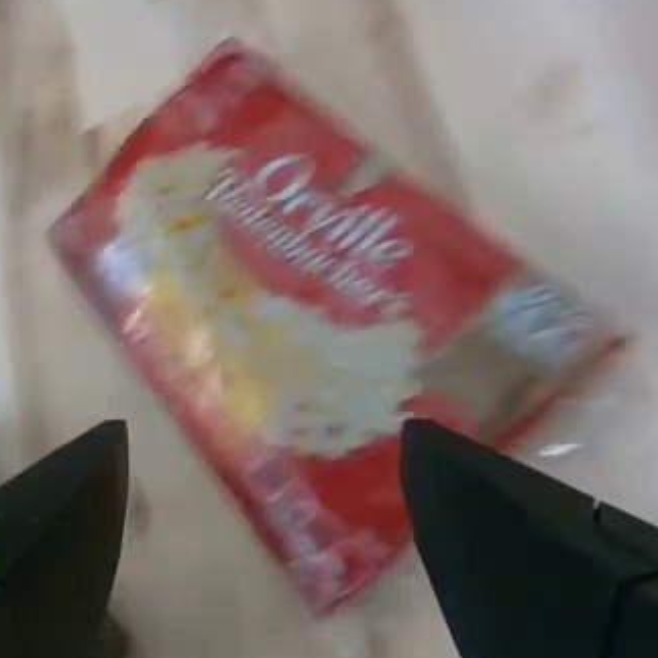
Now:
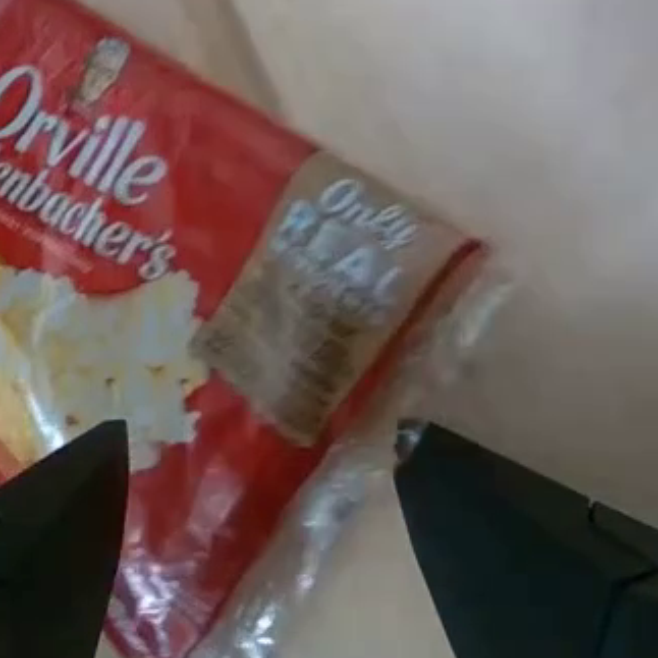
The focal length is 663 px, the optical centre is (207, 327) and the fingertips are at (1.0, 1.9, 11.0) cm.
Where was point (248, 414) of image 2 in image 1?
[449, 420]
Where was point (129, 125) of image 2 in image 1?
[383, 216]
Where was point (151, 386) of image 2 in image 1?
[372, 392]
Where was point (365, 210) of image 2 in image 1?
[558, 306]
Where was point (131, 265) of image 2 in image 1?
[372, 309]
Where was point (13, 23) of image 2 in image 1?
[286, 125]
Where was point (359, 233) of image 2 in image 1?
[550, 319]
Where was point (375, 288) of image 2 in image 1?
[555, 355]
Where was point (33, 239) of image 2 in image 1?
[291, 276]
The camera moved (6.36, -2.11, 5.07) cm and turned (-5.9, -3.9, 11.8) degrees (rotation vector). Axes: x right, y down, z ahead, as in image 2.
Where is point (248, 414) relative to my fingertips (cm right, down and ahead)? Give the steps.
Match in image 1: (449, 420)
Lens distortion: small
Corrected for the turn = (449, 420) rotated by (5.9, 3.9, -11.8) degrees = (507, 296)
Shift in x = 507 - 248 = 259 px
Pixels from centre = 507 - 207 = 300 px
Depth = (focal length * move right - pixels from centre * move ahead) / shift = (663 * 6.36 - 300 * 5.07) / 259 = (4216.68 - 1521) / 259 = 2695.68 / 259 = 10.4 cm
Right of the camera = (x - centre x) * depth / focal length = (248 - 207) * 10.4 / 663 = 0.6 cm
Down from the camera = (y - centre y) * depth / focal length = (414 - 327) * 10.4 / 663 = 1.4 cm
Offset = (right, down, depth) - fingertips = (0.6, 1.4, 10.4) - (1.0, 1.9, 11.0) = (-0.4, -0.5, -0.6) cm
Between the fingers? yes
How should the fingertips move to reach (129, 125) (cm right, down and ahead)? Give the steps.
Match in image 1: (383, 216)
Lens distortion: small
Corrected for the turn = (383, 216) rotated by (5.9, 3.9, -11.8) degrees = (402, 101)
Shift in x = 402 - 129 = 273 px
Pixels from centre = 402 - 207 = 195 px
Depth = (focal length * move right - pixels from centre * move ahead) / shift = (663 * 6.36 - 195 * 5.07) / 273 = (4216.68 - 988.65) / 273 = 3228.03 / 273 = 11.8 cm
Right of the camera = (x - centre x) * depth / focal length = (129 - 207) * 11.8 / 663 = -1.4 cm
Down from the camera = (y - centre y) * depth / focal length = (125 - 327) * 11.8 / 663 = -3.6 cm
Offset = (right, down, depth) - fingertips = (-1.4, -3.6, 11.8) - (1.0, 1.9, 11.0) = (-2.4, -5.5, 0.8) cm
Between the fingers? no
